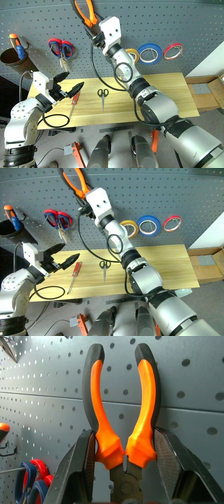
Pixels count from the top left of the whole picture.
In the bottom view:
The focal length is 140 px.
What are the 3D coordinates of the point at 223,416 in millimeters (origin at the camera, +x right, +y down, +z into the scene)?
(71, -2, 86)

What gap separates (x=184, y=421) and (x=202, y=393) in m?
0.022

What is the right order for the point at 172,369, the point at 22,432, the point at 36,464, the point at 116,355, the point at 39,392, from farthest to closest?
the point at 22,432 → the point at 39,392 → the point at 36,464 → the point at 116,355 → the point at 172,369

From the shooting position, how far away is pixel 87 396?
0.279 ft

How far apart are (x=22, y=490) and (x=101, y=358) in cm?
23.5

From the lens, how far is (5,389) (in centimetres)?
32.2

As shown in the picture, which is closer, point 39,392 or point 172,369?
point 172,369

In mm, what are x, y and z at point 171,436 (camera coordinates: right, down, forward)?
(37, 9, 82)

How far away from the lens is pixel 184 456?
0.217ft

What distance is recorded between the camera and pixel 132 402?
4.87 inches

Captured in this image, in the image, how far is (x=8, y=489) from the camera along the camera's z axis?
0.291m

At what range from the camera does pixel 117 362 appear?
134 millimetres

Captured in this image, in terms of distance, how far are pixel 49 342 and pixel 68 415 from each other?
122 mm

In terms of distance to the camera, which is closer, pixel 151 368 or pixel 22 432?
pixel 151 368

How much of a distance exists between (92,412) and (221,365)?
88 mm

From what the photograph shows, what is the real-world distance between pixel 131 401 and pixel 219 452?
0.240 feet

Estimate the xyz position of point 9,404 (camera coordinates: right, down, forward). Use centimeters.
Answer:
(-22.0, -3.6, 30.1)

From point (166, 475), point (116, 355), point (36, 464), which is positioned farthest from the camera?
point (36, 464)

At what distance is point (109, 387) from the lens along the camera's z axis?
0.140 m

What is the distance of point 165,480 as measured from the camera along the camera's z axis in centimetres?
7.6

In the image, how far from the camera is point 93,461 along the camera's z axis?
0.084m

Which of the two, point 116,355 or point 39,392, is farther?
point 39,392

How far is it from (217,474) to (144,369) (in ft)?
0.268
